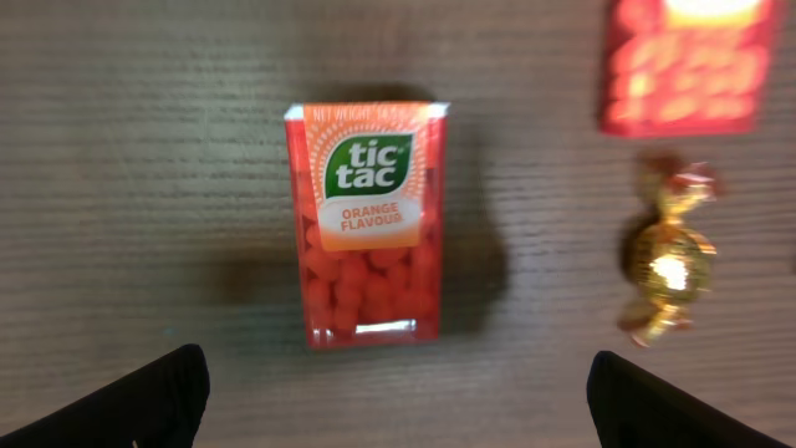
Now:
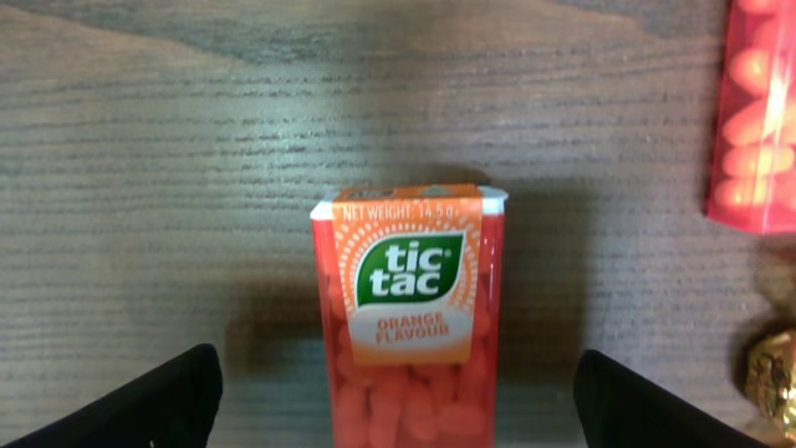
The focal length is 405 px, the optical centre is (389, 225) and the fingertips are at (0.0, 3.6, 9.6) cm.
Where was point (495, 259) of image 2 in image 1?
[439, 156]
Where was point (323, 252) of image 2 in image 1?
[296, 149]
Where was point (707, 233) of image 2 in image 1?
[600, 146]
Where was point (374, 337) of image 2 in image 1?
[340, 225]
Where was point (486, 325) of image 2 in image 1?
[432, 214]
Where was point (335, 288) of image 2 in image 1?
[305, 183]
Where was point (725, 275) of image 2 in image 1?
[614, 181]
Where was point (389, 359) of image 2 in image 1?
[352, 243]
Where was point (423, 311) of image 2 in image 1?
[380, 202]
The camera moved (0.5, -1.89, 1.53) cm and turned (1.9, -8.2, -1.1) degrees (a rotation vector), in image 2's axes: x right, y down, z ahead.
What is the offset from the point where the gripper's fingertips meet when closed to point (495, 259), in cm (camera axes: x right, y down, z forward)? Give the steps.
In image 1: (439, 156)
Lens distortion: small
Without the rotation = (439, 156) rotated by (-1.9, 8.2, 1.1) degrees = (500, 170)
Parallax in y = 170 - 259 = -89 px
Pixels from centre = 170 - 225 = -55 px
Depth = (focal length * move down - pixels from centre * move ahead) / parallax = (405 * (-1.89) - (-55) * 1.53) / (-89) = (-765.45 - (-84.15)) / (-89) = -681.3 / (-89) = 7.7 cm
Right of the camera = (x - centre x) * depth / focal length = (495 - 389) * 7.7 / 405 = 2.0 cm
Down from the camera = (y - centre y) * depth / focal length = (259 - 225) * 7.7 / 405 = 0.6 cm
From the fingertips = (right, down, depth) - fingertips = (2.0, 0.6, 7.7) - (0.0, 3.6, 9.6) = (2.0, -3.0, -1.9) cm
If I closed now, would that point be between the fingertips? no
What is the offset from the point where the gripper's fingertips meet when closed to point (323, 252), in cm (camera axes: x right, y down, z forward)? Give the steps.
In image 1: (296, 149)
Lens distortion: small
Without the rotation = (296, 149) rotated by (-1.9, 8.2, 1.1) degrees = (357, 163)
Parallax in y = 163 - 252 = -89 px
Pixels from centre = 163 - 225 = -62 px
Depth = (focal length * move down - pixels from centre * move ahead) / parallax = (405 * (-1.89) - (-62) * 1.53) / (-89) = (-765.45 - (-94.86)) / (-89) = -670.59 / (-89) = 7.5 cm
Right of the camera = (x - centre x) * depth / focal length = (323 - 389) * 7.5 / 405 = -1.2 cm
Down from the camera = (y - centre y) * depth / focal length = (252 - 225) * 7.5 / 405 = 0.5 cm
From the fingertips = (right, down, depth) - fingertips = (-1.2, 0.5, 7.5) - (0.0, 3.6, 9.6) = (-1.2, -3.1, -2.1) cm
If I closed now, would that point be between the fingertips? no
